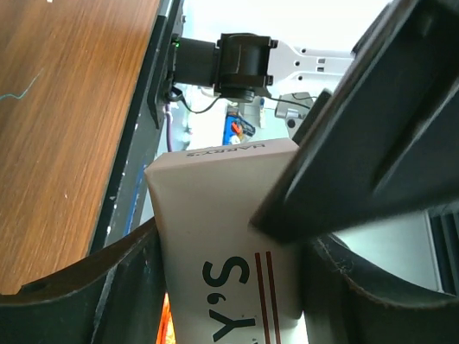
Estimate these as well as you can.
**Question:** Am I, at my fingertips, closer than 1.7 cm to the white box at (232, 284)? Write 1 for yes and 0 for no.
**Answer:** 0

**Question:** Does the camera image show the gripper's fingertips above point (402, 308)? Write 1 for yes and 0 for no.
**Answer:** 1

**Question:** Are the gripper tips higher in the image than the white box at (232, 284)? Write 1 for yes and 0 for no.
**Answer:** 1

